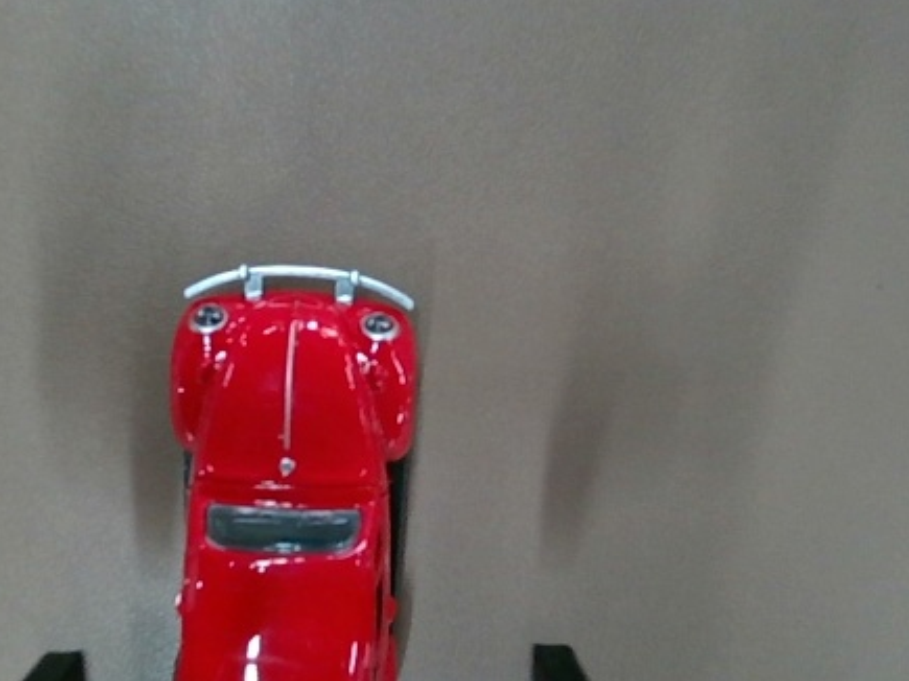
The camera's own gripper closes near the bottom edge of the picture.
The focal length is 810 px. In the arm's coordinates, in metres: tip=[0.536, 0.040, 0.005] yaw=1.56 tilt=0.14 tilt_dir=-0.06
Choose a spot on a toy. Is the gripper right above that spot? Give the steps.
Toy: pixel (295, 381)
Going straight down, the gripper lands at: (312, 670)
Offset right in the picture: about 0.000 m
Offset up in the picture: about 0.063 m
Picture right, in the arm's axes = (cos(yaw), sin(yaw)) = (cos(1.56), sin(1.56)) = (0.011, 1.000)
Picture up, in the arm's axes = (-sin(yaw), cos(yaw)) = (-1.000, 0.011)
Move = offset right * picture right + offset up * picture up = 0.000 * (0.011, 1.000) + 0.063 * (-1.000, 0.011) = (-0.063, 0.001) m
Target = tip + move = (0.536, 0.040) + (-0.063, 0.001) = (0.473, 0.041) m
Length of the move = sqrt((-0.063)^2 + 0.001^2) = 0.063 m
Lined up (within 0.02 m)? 0.063 >= 0.02, so no
